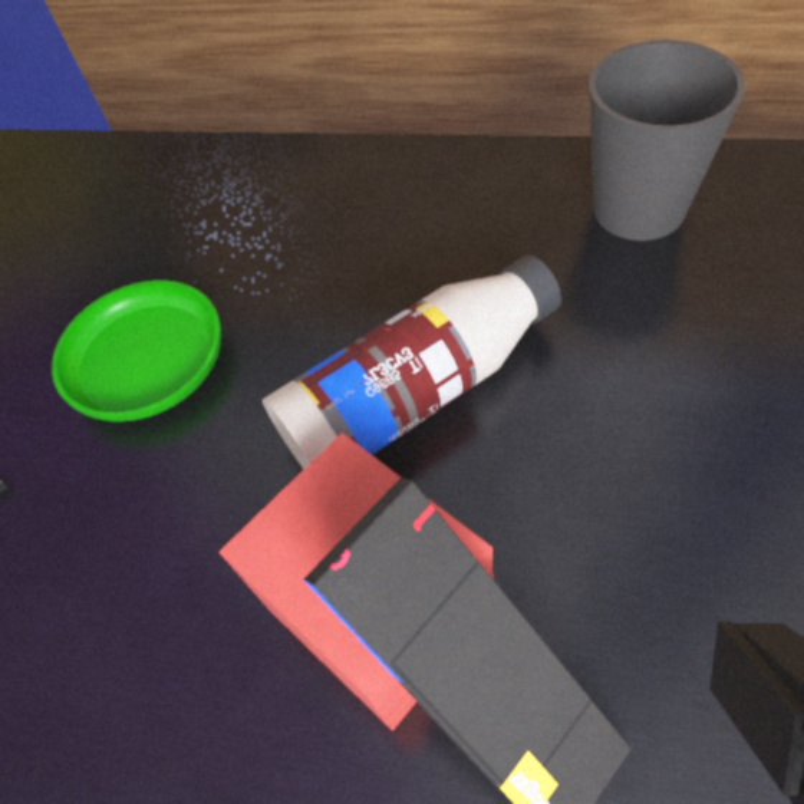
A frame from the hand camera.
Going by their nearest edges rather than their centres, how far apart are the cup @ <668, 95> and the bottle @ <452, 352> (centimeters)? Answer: 6.2
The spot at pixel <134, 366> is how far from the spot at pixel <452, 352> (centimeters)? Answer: 17.1
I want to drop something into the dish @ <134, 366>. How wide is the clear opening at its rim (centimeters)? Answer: 8.1
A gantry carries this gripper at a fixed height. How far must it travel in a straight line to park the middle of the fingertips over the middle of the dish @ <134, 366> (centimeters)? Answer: 24.9
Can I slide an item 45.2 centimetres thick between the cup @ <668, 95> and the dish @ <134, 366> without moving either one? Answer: nope
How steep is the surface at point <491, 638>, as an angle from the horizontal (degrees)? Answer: 46
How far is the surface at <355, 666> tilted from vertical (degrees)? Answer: 90
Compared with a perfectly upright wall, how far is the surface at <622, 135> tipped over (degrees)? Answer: 8
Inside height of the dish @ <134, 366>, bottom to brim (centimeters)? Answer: 1.1
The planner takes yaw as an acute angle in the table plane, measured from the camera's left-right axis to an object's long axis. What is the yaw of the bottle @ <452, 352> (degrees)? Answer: 36
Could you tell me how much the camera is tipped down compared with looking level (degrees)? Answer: 56
